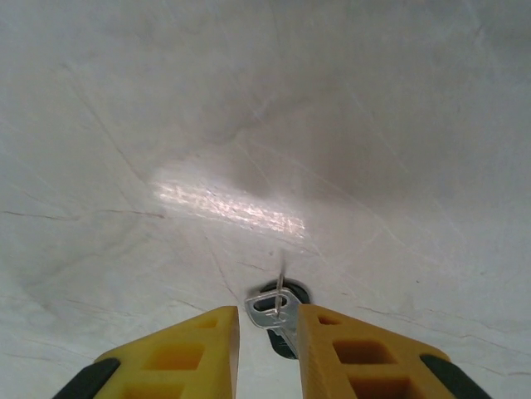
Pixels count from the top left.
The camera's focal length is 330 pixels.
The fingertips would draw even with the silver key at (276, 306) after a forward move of four centimetres.
